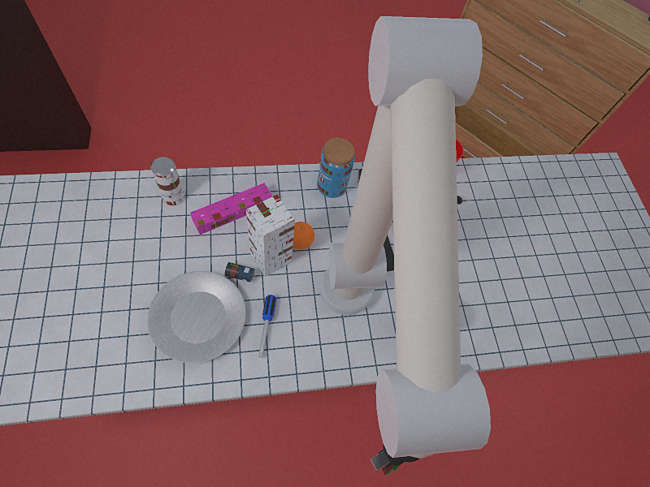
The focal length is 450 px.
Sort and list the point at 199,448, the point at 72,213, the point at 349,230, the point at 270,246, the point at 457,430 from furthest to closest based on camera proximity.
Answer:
the point at 199,448 → the point at 72,213 → the point at 270,246 → the point at 349,230 → the point at 457,430

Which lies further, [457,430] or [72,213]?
[72,213]

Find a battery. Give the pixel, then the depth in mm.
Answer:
[239, 272], 1018 mm

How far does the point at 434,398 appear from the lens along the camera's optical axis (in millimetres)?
485

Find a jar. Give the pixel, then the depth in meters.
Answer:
(335, 167), 1.053 meters

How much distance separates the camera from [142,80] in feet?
8.03

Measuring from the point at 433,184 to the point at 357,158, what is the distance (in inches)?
75.19

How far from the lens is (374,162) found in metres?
0.63

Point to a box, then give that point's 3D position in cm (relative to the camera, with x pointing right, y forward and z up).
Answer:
[228, 209], at (-23.2, 108.3, 8.3)

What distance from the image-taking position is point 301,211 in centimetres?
114.5

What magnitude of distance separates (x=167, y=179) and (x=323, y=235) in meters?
0.39

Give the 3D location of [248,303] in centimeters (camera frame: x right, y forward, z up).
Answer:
(-17.4, 102.0, -13.8)

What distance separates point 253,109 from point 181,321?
5.600 feet

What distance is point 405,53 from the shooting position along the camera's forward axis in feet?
1.54

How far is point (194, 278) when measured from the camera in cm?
101.8

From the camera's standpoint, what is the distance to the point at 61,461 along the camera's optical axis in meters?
1.60

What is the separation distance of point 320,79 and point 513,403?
6.394 feet

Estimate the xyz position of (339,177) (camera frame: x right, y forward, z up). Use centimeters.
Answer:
(3.4, 108.6, 16.0)

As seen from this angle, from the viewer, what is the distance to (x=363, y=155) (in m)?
2.37

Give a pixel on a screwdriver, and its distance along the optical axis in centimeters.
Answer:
[266,318], 98.7 centimeters

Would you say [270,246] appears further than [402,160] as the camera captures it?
Yes
